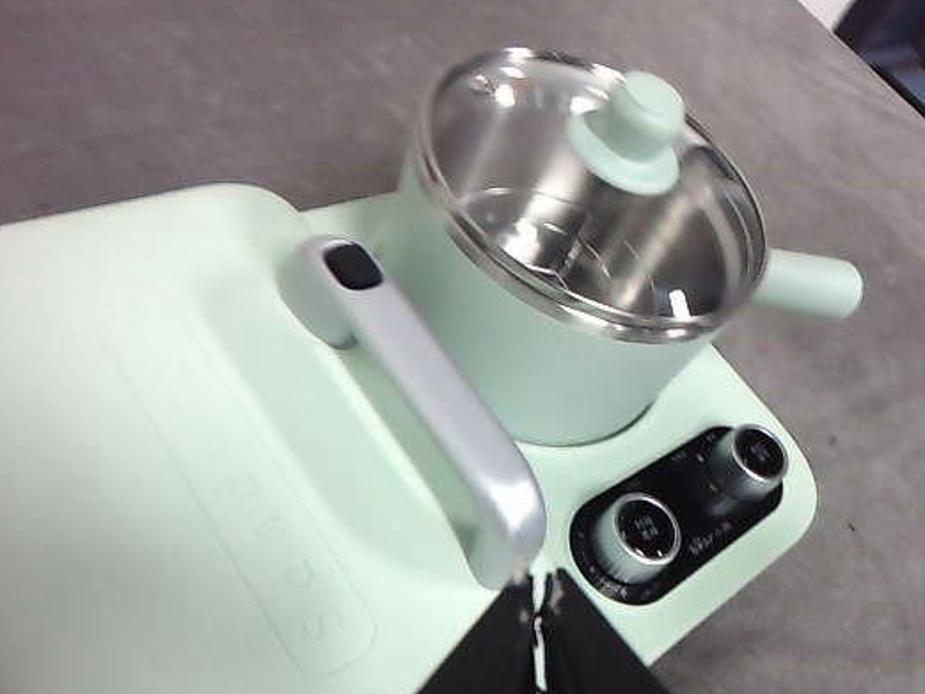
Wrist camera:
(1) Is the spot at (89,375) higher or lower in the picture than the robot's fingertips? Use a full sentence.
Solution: The spot at (89,375) is higher in the picture.
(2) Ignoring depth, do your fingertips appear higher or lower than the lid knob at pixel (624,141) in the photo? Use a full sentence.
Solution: The fingertips are lower in the photo.
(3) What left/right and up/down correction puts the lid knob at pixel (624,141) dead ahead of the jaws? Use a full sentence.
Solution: The sideways and vertical offset from the gripper's axis to the lid knob at pixel (624,141) is 31 mm right and 57 mm up.
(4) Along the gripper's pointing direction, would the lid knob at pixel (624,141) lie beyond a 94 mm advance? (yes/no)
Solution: Yes.
